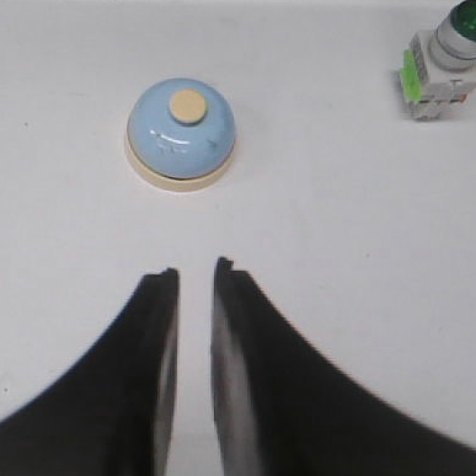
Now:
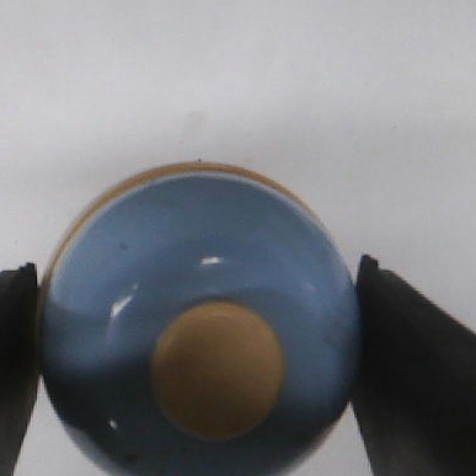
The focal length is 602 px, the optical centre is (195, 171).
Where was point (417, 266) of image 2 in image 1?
[343, 184]
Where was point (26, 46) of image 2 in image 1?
[116, 37]
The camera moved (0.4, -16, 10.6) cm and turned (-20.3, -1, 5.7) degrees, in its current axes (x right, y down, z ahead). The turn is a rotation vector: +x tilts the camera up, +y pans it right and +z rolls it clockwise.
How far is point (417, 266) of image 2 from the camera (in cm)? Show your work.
Same point in image 1: (343, 184)
Lens distortion: small
Without the rotation = (343, 184) rotated by (20.3, 1, -5.7) degrees = (353, -54)
Disparity in y = -54 - 266 = -320 px
Pixels from centre = -54 - 171 = -225 px
Depth = (focal length * move down - pixels from centre * move ahead) / disparity = (602 * (-16) - (-225) * 10.6) / (-320) = (-9632 - (-2385)) / (-320) = -7247 / (-320) = 22.6 cm
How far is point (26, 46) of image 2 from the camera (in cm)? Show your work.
Same point in image 1: (116, 37)
Lens distortion: small
Without the rotation = (116, 37) rotated by (20.3, 1, -5.7) degrees = (88, -206)
Disparity in y = -206 - 46 = -252 px
Pixels from centre = -206 - 171 = -377 px
Depth = (focal length * move down - pixels from centre * move ahead) / disparity = (602 * (-16) - (-377) * 10.6) / (-252) = (-9632 - (-3996.2)) / (-252) = -5635.8 / (-252) = 22.4 cm
